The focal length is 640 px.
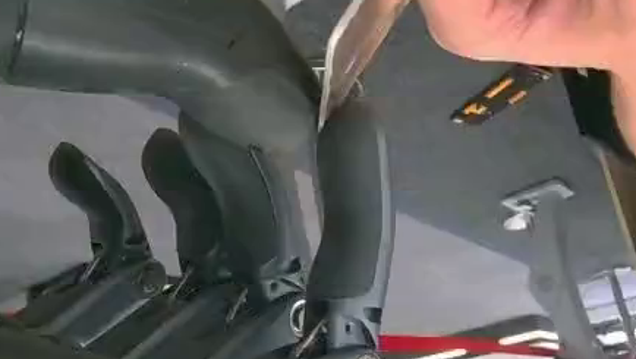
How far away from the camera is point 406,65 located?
2116 millimetres

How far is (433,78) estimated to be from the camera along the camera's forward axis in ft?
7.236

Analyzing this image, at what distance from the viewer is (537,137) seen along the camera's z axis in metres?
2.692

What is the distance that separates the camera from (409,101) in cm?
232.5

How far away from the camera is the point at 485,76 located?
7.373 feet

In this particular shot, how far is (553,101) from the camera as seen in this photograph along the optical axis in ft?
8.070

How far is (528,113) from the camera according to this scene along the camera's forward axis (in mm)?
2512

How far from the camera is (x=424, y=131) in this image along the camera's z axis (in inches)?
99.60
